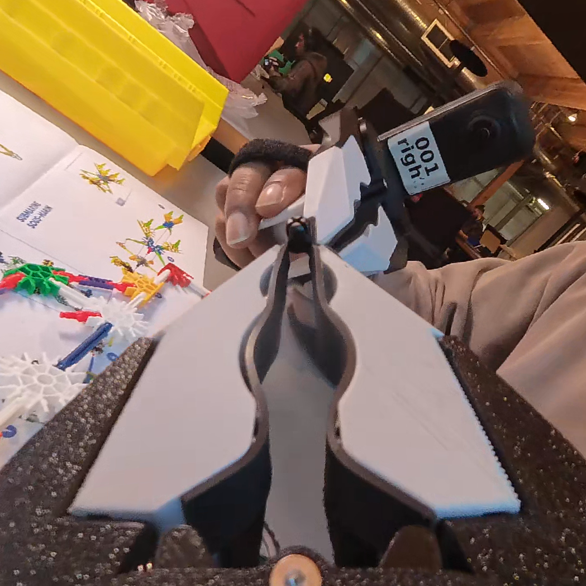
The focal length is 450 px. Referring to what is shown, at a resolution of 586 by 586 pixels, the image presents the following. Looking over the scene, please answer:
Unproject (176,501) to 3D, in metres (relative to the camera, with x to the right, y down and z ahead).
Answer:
(-0.016, 0.030, 0.065)

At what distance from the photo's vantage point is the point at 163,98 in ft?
1.48

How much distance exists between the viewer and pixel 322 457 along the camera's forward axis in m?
0.32

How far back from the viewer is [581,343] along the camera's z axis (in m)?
0.31

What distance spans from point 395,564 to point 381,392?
0.100 feet

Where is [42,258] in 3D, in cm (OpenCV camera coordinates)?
(-15.4, -2.0, 28.4)

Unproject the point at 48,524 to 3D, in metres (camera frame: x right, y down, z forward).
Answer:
(-0.033, 0.032, 0.063)

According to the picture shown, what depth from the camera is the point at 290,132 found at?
46.81 inches

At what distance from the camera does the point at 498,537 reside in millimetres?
59

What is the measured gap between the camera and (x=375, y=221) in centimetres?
22.1

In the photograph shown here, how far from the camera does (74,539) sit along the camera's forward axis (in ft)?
0.20

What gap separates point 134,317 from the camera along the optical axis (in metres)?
0.28

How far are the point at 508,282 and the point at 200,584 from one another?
1.458ft

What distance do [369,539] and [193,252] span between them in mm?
375

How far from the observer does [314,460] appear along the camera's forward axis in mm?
310
